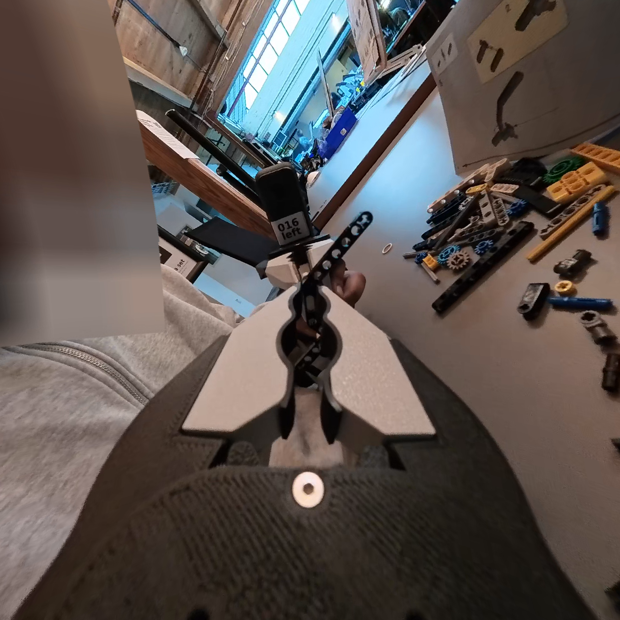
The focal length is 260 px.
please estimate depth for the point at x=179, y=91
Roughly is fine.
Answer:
462cm.
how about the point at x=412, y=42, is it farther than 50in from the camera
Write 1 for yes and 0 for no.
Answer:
1
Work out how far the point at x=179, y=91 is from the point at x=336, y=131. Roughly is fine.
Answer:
464cm.
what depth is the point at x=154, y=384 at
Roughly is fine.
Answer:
25cm.
